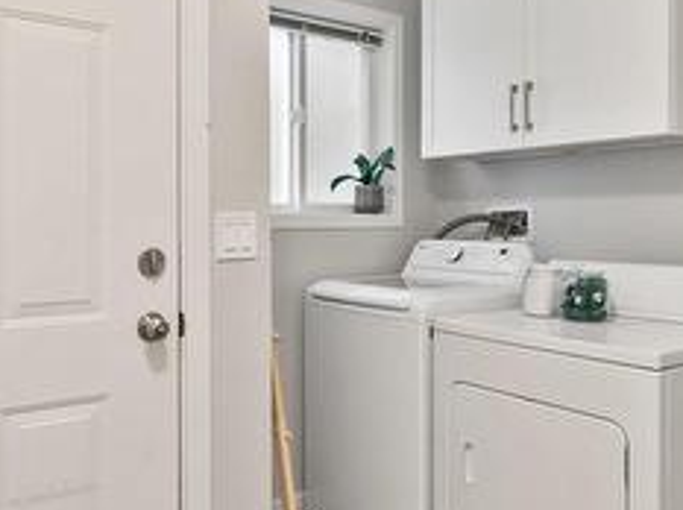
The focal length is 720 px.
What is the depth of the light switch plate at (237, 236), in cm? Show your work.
Edges: (237, 211), (237, 261)
Physical span ~ 11.8 cm
Span in pixels = 261 - 211 = 50 px
Distance = focal length * physical span / span in pixels = 720 * 11.8 / 50 = 169.9 cm
